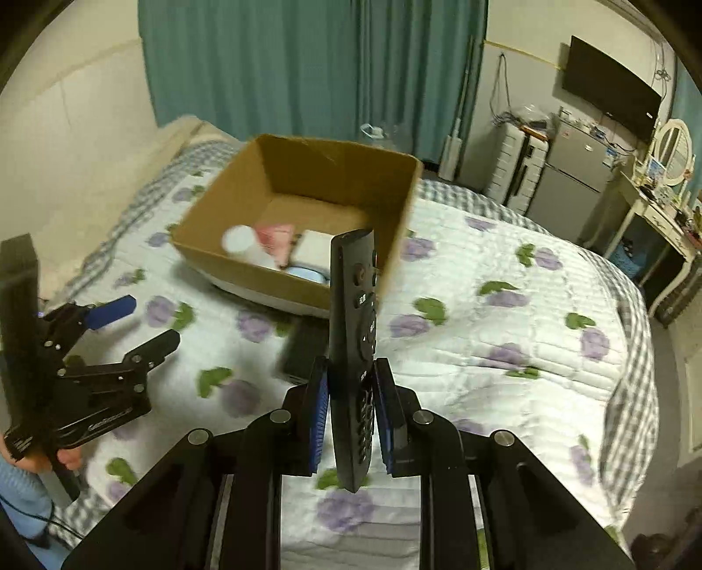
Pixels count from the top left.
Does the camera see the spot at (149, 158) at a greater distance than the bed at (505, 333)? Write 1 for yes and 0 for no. 1
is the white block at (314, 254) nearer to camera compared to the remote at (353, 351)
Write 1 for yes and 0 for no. 0
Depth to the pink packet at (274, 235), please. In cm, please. The pink packet at (274, 235) sits about 34.4 centimeters away.
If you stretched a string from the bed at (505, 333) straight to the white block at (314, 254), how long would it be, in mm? Roughly 222 millimeters in a straight line.
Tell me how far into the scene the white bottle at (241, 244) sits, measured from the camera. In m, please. It's 0.234 meters away.
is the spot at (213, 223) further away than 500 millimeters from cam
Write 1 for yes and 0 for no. 0
